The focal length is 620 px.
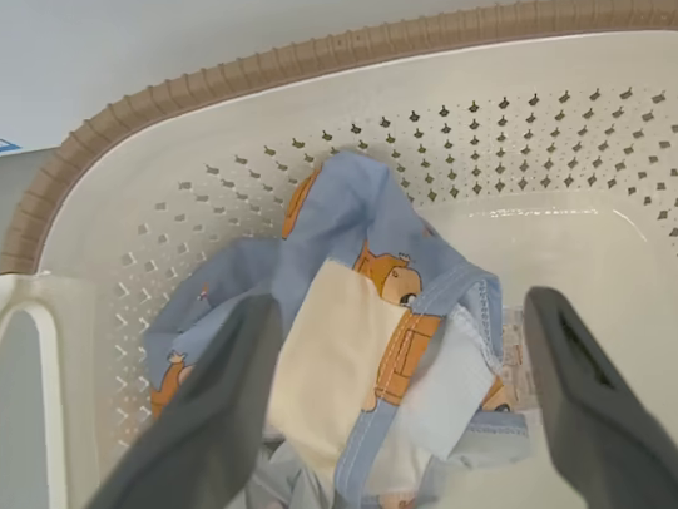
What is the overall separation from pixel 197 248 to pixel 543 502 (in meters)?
0.214

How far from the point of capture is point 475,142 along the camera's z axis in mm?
280

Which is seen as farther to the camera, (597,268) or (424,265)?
(597,268)

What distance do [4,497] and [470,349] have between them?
295mm

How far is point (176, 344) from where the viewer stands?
0.902 feet

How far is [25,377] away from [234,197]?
202mm

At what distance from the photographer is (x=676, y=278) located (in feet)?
0.986

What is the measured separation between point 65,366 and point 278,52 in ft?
0.461

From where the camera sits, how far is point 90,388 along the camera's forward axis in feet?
0.834

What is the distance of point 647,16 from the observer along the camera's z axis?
7.72 inches

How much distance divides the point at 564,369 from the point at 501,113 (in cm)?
19.1

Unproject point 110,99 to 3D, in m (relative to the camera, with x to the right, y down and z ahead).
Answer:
(-0.101, -0.069, 0.281)

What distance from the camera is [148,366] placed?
281 mm

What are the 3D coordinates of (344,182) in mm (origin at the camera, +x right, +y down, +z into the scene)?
(2, -32, 272)

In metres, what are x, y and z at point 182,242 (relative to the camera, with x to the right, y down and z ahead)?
(-0.069, -0.006, 0.285)

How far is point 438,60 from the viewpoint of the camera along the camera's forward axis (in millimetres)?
222

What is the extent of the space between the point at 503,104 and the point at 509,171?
6.8 cm

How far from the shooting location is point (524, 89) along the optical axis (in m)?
0.238

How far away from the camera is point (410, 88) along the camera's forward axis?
23.5 centimetres
